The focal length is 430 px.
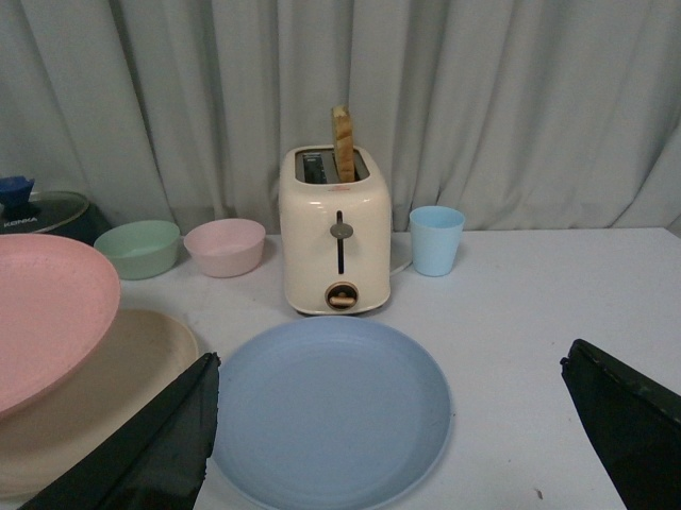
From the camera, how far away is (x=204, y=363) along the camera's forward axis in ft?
0.305

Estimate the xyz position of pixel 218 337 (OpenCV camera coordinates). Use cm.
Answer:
(-14.2, 9.0, 49.3)

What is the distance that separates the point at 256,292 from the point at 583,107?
1.756ft

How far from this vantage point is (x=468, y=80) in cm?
56.8

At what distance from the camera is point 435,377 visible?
417 millimetres

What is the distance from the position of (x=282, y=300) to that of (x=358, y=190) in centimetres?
18.5

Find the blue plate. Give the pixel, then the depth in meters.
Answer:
[331,408], 0.403 meters

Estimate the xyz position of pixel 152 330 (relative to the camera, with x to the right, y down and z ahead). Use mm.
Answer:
(-218, 82, 489)

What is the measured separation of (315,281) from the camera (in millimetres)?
494

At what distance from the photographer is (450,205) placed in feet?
2.218

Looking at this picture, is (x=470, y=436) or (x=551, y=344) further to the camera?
(x=551, y=344)

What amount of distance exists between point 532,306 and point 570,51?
0.347 meters

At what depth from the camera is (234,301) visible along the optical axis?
0.558 m

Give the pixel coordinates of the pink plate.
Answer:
[48,312]

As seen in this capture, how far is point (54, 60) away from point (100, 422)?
447mm

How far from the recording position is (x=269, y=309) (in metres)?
0.542

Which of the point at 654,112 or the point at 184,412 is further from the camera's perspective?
the point at 654,112

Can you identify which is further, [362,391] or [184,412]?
[362,391]

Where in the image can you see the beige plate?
[108,388]

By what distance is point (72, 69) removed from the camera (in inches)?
21.03
